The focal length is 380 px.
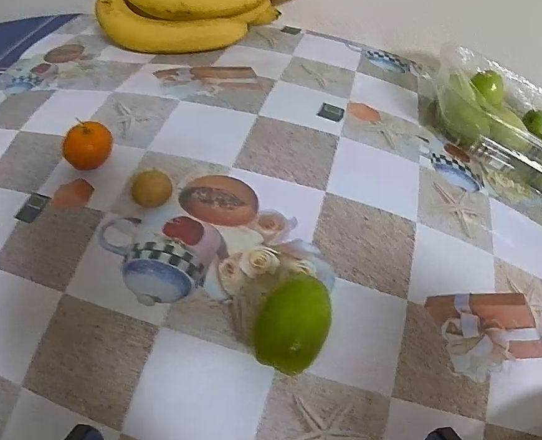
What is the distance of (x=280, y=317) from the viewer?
17.4 cm

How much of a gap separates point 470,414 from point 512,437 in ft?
0.12

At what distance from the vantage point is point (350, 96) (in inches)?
13.37

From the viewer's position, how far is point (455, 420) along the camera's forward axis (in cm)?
17.9

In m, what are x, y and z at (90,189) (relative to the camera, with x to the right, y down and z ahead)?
(-0.125, -0.027, 0.249)

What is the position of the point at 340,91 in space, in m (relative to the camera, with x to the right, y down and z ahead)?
(0.064, -0.123, 0.343)

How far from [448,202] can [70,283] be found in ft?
0.88

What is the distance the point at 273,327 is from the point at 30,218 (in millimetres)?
188

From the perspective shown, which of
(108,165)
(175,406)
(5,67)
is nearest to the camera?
(175,406)

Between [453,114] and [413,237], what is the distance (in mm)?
136

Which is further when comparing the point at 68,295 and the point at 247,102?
the point at 247,102

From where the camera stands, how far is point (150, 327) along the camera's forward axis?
0.20 metres

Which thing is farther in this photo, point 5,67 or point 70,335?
point 5,67

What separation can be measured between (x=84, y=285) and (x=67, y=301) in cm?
1.4

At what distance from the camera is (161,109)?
0.994 feet

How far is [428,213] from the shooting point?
0.864 ft

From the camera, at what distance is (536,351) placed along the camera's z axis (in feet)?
0.69

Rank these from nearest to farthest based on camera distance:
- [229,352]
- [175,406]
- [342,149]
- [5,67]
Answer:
[175,406] < [229,352] < [342,149] < [5,67]

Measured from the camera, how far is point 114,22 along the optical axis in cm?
34.5

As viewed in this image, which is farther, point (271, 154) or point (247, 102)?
point (247, 102)

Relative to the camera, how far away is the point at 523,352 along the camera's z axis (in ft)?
0.68

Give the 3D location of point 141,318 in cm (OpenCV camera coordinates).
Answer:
(-7.2, 5.3, 19.8)

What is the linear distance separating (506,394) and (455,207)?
14.2 cm
